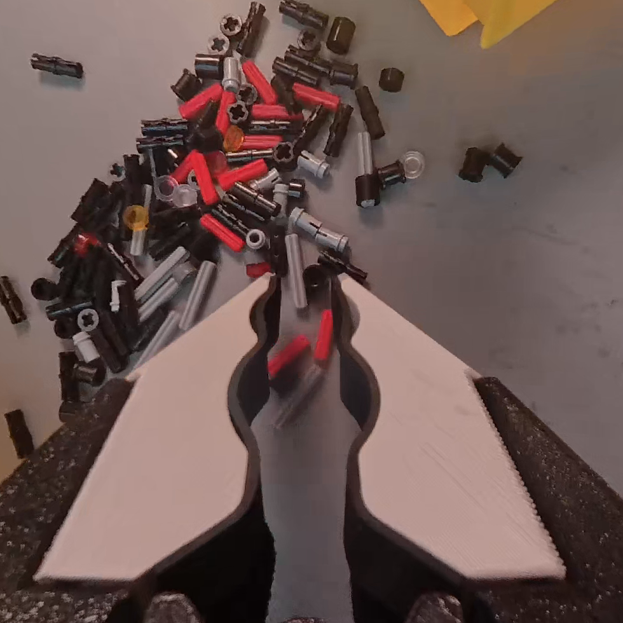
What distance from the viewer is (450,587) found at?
0.06 metres

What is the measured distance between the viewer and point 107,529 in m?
0.07

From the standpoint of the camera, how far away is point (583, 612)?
58 millimetres

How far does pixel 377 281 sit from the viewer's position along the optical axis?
164 millimetres

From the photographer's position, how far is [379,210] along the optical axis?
165 millimetres

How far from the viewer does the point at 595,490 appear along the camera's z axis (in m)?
0.07
